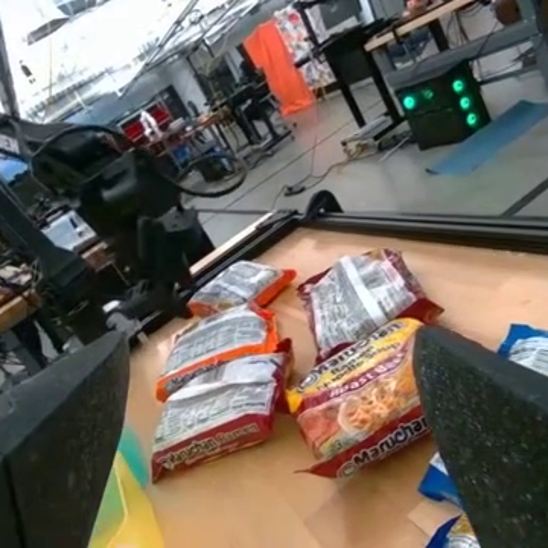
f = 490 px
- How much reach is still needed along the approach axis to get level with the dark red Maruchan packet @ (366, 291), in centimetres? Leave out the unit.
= 31.2
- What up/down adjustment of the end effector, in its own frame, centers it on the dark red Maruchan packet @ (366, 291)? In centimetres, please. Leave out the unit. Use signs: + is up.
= -11.6
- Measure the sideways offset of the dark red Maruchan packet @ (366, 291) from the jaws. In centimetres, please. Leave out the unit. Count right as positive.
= +11.6
